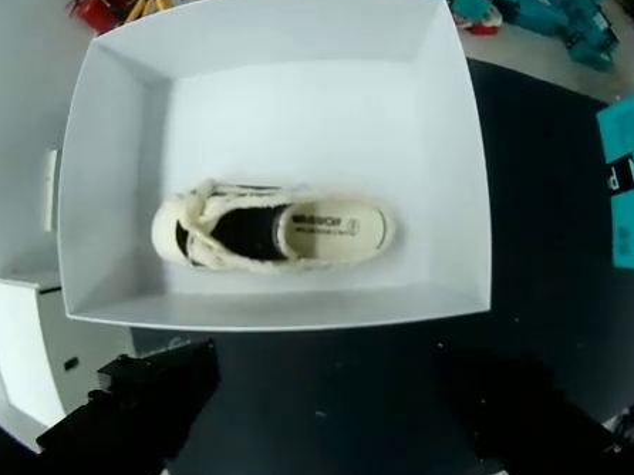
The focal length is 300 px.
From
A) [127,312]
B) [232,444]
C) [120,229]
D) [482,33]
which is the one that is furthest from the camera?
[482,33]

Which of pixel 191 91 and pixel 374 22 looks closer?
pixel 374 22

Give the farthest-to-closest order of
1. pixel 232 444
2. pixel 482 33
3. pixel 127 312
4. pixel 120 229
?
pixel 482 33 → pixel 232 444 → pixel 120 229 → pixel 127 312

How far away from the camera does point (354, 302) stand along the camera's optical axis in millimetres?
279

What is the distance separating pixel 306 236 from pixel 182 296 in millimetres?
166

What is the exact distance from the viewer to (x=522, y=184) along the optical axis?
13.38 inches

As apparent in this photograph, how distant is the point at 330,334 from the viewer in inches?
13.49

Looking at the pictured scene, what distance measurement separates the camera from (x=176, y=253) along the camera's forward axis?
0.293m

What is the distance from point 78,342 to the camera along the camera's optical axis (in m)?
0.615

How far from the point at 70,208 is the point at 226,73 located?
255 millimetres

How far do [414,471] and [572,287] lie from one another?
37.7 cm

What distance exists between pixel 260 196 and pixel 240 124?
14.0cm

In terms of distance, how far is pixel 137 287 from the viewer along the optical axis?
0.342 meters

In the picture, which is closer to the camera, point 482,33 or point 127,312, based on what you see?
point 127,312

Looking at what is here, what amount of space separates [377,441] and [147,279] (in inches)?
15.01

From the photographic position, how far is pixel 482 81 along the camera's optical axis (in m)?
0.340

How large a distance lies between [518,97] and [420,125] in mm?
188

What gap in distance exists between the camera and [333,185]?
34.2cm

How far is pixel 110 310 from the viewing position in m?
0.245

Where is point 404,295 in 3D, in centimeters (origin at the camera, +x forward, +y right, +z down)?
(29.2, 8.9, 5.8)

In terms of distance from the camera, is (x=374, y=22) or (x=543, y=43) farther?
(x=543, y=43)

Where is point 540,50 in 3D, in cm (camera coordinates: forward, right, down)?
(111.3, 128.7, -109.2)

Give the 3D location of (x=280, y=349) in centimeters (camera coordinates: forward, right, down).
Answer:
(34.3, -4.4, 13.4)
